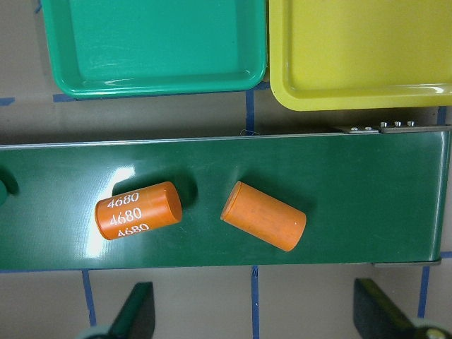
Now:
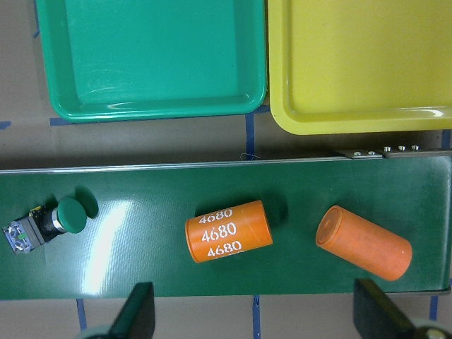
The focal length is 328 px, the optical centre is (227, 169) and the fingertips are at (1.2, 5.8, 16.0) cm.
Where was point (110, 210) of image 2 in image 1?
[106, 182]
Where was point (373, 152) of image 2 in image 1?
[370, 128]
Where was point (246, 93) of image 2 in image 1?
[247, 69]
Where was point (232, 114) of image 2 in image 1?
[233, 91]
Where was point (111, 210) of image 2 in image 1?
[107, 182]
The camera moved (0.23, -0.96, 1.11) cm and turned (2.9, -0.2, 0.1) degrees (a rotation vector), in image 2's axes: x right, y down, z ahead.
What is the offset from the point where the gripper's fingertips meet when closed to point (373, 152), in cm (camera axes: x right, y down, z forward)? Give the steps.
Match in image 1: (370, 128)
Lens distortion: small
Corrected for the turn = (370, 128) rotated by (-2.9, 0.2, -0.1) degrees = (371, 144)
Disparity in y = 144 - 152 = -8 px, too small to triangulate
Estimated depth ≈ 34.4 cm
Right of the camera = (x - centre x) · depth / focal length = (373 - 227) · 34.4 / 328 = 15.3 cm
Down from the camera = (y - centre y) · depth / focal length = (152 - 169) · 34.4 / 328 = -1.8 cm
Offset = (right, down, depth) - fingertips = (15.3, -1.8, 34.4) - (1.2, 5.8, 16.0) = (14.1, -7.6, 18.4) cm
Between the fingers? no
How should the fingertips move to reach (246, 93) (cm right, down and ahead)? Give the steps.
Match in image 1: (247, 69)
Lens distortion: small
Corrected for the turn = (247, 69) rotated by (-2.9, 0.2, -0.1) degrees = (248, 87)
Disparity in y = 87 - 93 = -6 px, too small to triangulate
Estimated depth ≈ 38.6 cm
Right of the camera = (x - centre x) · depth / focal length = (246 - 227) · 38.6 / 328 = 2.2 cm
Down from the camera = (y - centre y) · depth / focal length = (93 - 169) · 38.6 / 328 = -8.9 cm
Offset = (right, down, depth) - fingertips = (2.2, -8.9, 38.6) - (1.2, 5.8, 16.0) = (1.0, -14.7, 22.6) cm
Between the fingers? no
